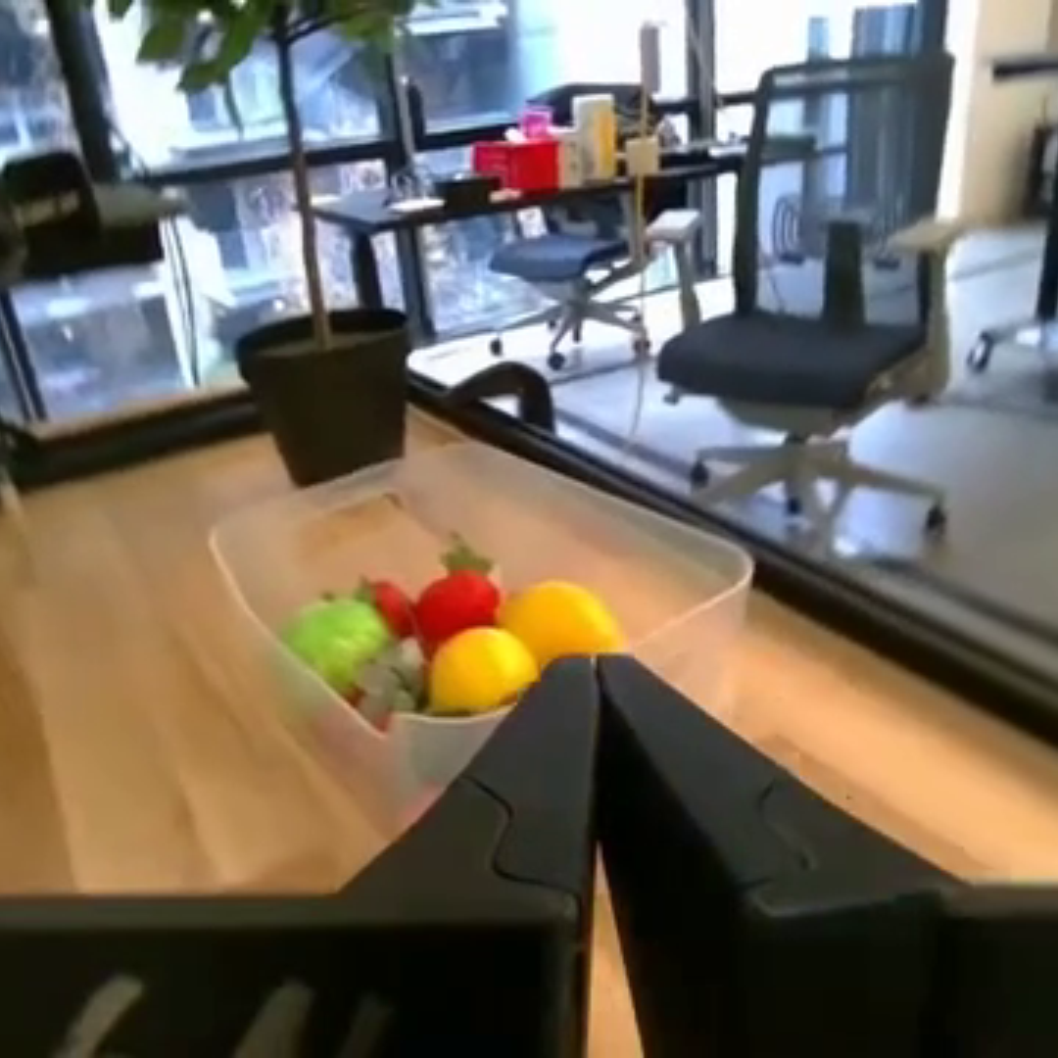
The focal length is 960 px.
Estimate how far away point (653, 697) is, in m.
0.093
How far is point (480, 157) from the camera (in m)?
2.390
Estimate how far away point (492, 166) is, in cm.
236.6
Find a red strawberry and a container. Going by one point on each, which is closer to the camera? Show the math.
Red strawberry: at (456, 603), depth ≈ 41.2 cm
Container: at (365, 527), depth ≈ 49.5 cm
Compare the depths: 41.2 < 49.5
Closer: red strawberry
